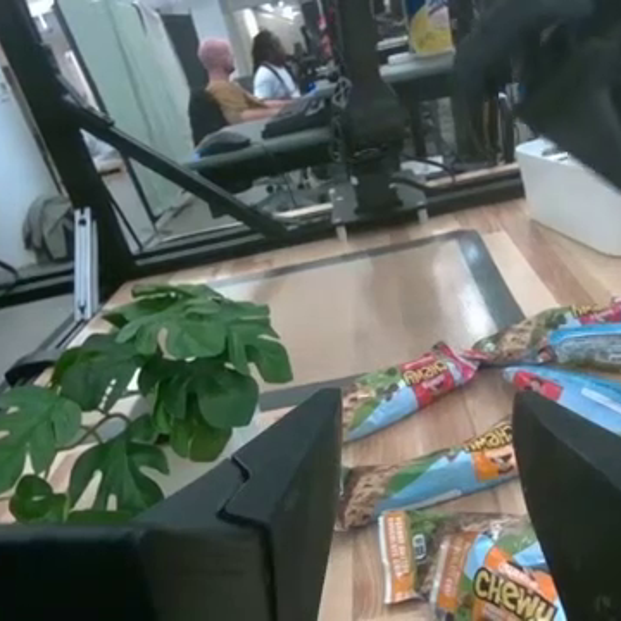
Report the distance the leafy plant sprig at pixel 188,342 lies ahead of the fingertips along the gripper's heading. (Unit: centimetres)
Roughly 13.0 cm.
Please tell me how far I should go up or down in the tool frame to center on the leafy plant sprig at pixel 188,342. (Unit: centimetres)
Down by 4.2 cm.
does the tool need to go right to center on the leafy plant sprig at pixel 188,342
No.
